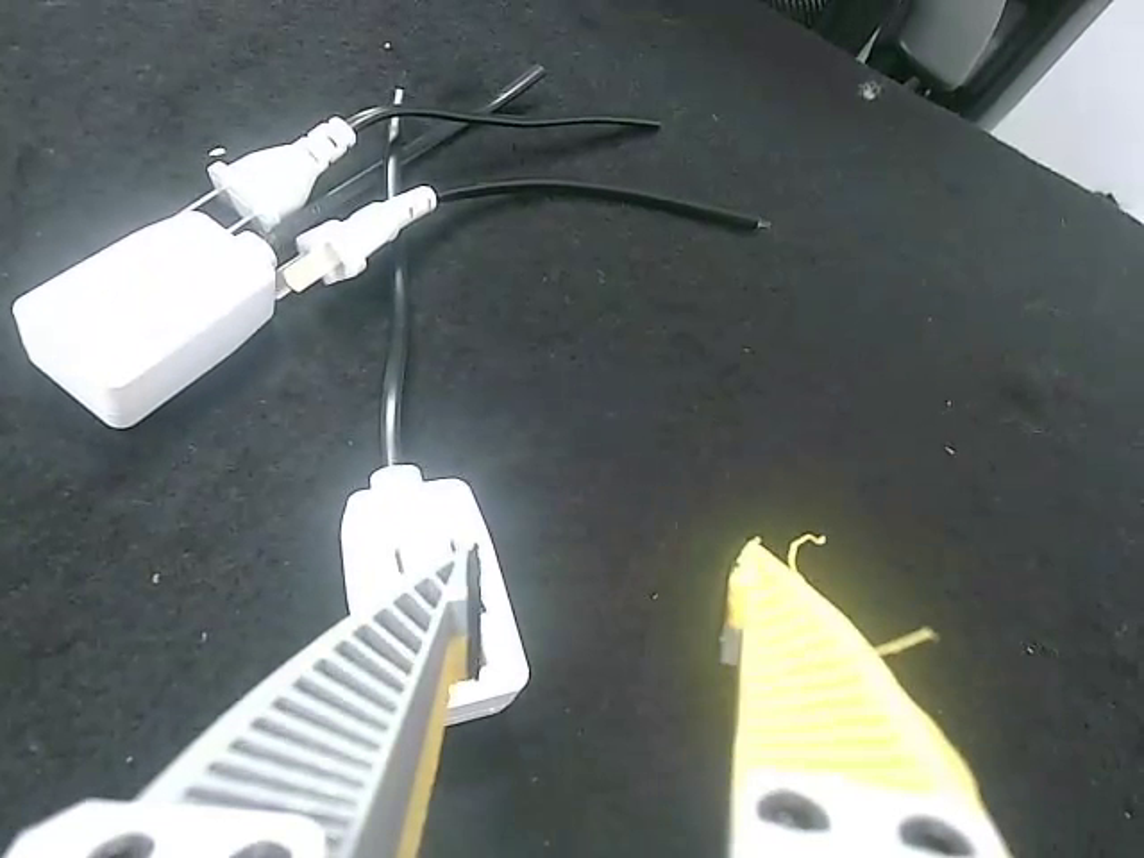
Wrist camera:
Q1. How wide does the small white corded socket at (136, 320) measure, in inches?
A1. 1.4

Q2. What does the small white corded socket at (136, 320) measure lengthwise, in inches?
A2. 2.2

Q3. What's the distance to the plug at (269, 183) from the camera position, in inches?
A3. 8.6

Q4. Let me know the depth of the small white corded socket at (136, 320). In inches, please.
A4. 7.0

